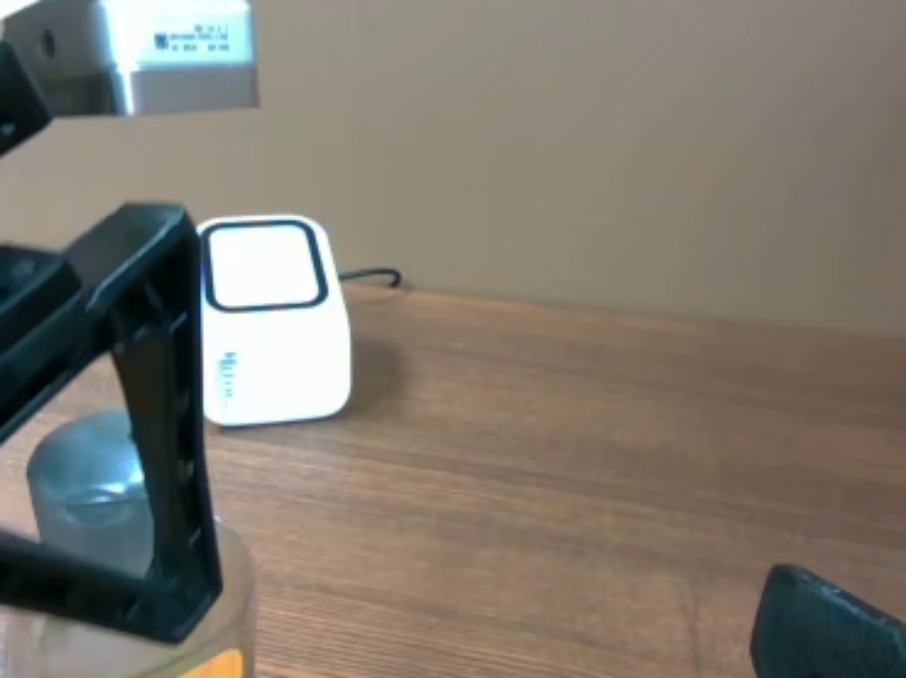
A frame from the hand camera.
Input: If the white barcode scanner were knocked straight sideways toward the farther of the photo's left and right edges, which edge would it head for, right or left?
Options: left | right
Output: right
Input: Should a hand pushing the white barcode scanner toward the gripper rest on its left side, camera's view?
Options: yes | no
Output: yes
